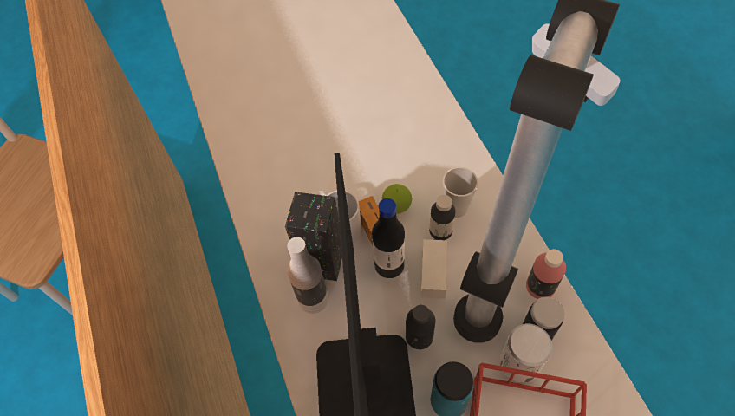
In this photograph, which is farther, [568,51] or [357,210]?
[357,210]

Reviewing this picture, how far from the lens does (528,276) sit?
1.20 meters

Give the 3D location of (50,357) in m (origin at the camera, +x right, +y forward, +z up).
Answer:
(-1.065, 2.083, -0.503)

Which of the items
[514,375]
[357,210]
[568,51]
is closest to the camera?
[568,51]

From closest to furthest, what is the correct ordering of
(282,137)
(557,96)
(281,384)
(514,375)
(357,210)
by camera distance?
(557,96)
(514,375)
(357,210)
(282,137)
(281,384)

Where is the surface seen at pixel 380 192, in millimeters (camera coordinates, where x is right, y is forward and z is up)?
(27, 1340, 33)

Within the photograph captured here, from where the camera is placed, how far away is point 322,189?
135.2 cm

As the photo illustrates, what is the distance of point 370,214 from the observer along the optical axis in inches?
49.21

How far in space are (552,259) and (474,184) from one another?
22.9 centimetres

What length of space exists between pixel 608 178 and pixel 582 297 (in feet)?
1.69

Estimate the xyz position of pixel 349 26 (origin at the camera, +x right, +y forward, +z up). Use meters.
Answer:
(-0.046, 1.607, 0.471)

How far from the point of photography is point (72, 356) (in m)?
2.08

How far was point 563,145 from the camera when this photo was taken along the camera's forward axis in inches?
95.70

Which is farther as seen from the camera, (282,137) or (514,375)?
(282,137)

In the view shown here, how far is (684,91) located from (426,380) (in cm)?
201.0

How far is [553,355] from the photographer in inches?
44.90

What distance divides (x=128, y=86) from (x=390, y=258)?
3.889 ft

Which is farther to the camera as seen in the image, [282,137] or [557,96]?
[282,137]

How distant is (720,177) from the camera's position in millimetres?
2322

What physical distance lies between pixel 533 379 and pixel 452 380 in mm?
205

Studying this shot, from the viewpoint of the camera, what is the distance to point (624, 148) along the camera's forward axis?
2409 millimetres

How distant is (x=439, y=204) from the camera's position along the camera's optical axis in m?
1.18

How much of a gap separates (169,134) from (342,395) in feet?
5.75
